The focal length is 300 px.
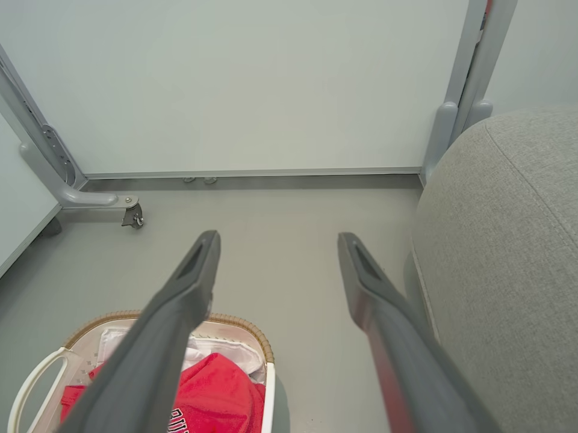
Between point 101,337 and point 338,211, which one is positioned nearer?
point 101,337

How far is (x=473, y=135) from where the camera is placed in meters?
0.397

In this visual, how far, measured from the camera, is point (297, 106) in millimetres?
680

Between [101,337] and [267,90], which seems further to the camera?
[267,90]

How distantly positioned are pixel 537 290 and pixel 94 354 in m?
0.531

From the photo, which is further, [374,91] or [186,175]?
[186,175]

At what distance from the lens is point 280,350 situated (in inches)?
20.26

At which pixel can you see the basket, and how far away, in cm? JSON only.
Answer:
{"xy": [235, 323], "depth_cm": 39.0}

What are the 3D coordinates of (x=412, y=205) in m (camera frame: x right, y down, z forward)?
(0.310, -0.027, 0.774)

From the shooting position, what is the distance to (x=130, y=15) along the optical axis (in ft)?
1.907

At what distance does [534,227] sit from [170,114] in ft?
2.377

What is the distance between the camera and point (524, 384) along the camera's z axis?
0.227m

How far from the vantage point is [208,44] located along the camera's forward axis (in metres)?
0.610

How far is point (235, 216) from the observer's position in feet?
2.620

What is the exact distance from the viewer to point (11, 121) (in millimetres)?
630

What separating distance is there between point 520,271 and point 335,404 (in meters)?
0.331

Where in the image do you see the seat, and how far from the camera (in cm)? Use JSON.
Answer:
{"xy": [545, 240], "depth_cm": 25.2}

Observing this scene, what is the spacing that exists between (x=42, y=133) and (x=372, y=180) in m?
0.927

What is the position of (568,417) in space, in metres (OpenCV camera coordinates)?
(0.189, 0.135, 0.188)
